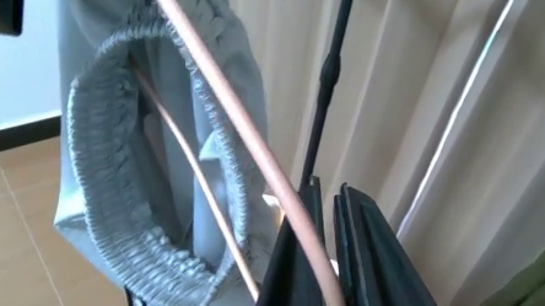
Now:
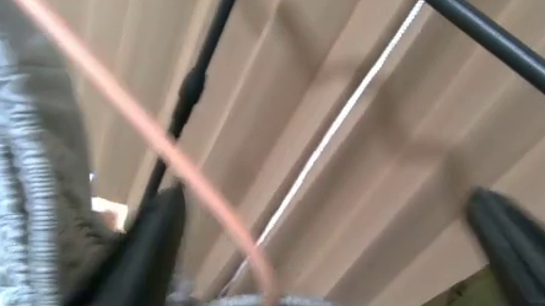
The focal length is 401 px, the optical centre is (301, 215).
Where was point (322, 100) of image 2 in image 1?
[454, 56]
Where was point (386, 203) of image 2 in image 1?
[539, 148]
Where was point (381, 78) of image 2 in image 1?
[513, 16]
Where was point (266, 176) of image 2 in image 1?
[409, 144]
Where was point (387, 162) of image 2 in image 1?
[534, 104]
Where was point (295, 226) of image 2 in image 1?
[443, 189]
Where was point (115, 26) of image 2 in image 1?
[262, 40]
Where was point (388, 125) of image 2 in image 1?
[529, 64]
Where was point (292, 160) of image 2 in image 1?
[432, 123]
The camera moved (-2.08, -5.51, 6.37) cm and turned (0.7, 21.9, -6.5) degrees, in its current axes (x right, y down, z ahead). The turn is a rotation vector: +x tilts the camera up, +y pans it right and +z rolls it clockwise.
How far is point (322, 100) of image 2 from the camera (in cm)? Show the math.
Same point in image 1: (454, 56)
Lens distortion: small
Corrected for the turn = (454, 56) rotated by (-0.7, -21.9, 6.5) degrees = (309, 82)
Parallax in y = 82 - 100 = -18 px
Pixels from centre = 82 - 215 = -133 px
Depth = (focal length * move down - pixels from centre * move ahead) / parallax = (401 * (-5.51) - (-133) * 6.37) / (-18) = (-2209.51 - (-847.21)) / (-18) = -1362.3 / (-18) = 75.7 cm
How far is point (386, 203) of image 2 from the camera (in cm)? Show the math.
Same point in image 1: (539, 148)
Lens distortion: small
Corrected for the turn = (539, 148) rotated by (-0.7, -21.9, 6.5) degrees = (368, 177)
Parallax in y = 177 - 203 = -26 px
Pixels from centre = 177 - 215 = -38 px
Depth = (focal length * move down - pixels from centre * move ahead) / parallax = (401 * (-5.51) - (-38) * 6.37) / (-26) = (-2209.51 - (-242.06)) / (-26) = -1967.45 / (-26) = 75.7 cm
